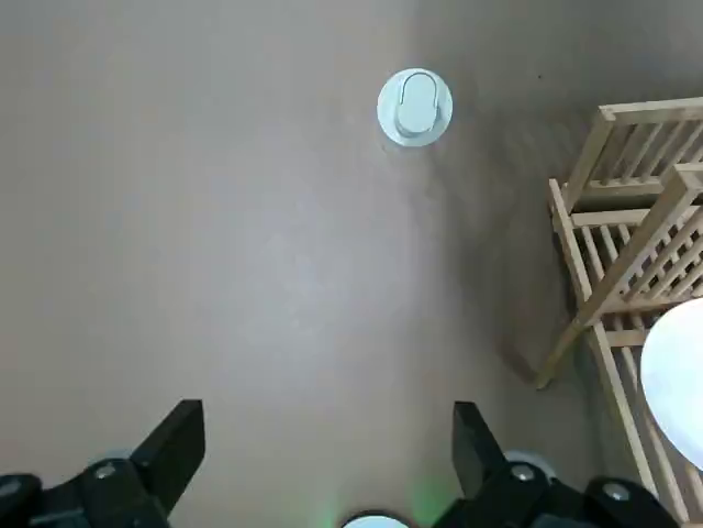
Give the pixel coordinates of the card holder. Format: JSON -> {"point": null}
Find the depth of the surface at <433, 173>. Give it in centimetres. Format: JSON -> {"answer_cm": 56.5}
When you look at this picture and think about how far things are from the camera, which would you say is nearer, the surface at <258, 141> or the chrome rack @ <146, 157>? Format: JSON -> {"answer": null}
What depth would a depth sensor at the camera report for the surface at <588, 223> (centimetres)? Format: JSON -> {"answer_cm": 53.5}
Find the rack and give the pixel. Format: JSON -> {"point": [627, 276]}
